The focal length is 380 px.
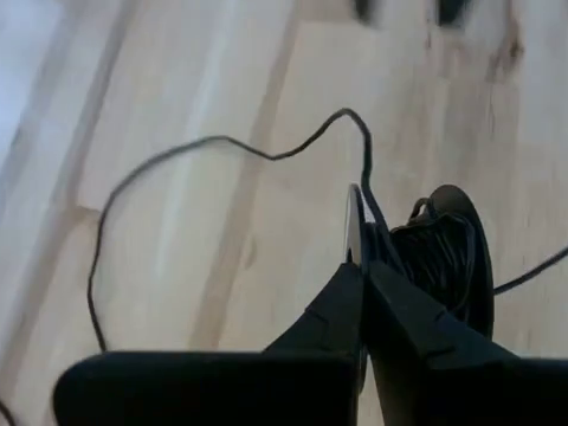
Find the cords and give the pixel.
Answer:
(219, 139)

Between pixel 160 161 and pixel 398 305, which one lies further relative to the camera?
pixel 160 161

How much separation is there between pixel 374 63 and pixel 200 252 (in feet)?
0.48

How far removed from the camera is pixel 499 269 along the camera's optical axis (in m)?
0.18

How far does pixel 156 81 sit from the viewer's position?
0.25 metres

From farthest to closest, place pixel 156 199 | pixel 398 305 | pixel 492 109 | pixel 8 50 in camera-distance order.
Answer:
1. pixel 8 50
2. pixel 156 199
3. pixel 492 109
4. pixel 398 305

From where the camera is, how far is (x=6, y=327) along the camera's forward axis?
0.761ft

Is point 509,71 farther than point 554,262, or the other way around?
point 509,71

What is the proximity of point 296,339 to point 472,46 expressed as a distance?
0.21 m

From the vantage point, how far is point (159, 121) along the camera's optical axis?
24.4cm

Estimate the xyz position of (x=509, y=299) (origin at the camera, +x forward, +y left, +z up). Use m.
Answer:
(0.171, -0.107, -0.041)

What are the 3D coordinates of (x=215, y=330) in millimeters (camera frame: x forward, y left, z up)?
(202, 35, -61)

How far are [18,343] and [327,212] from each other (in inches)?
7.48

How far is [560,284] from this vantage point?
6.60 inches

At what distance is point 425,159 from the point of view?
0.20m

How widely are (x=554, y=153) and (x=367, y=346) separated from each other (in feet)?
0.54

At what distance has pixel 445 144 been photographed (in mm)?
197

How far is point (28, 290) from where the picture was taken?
235mm
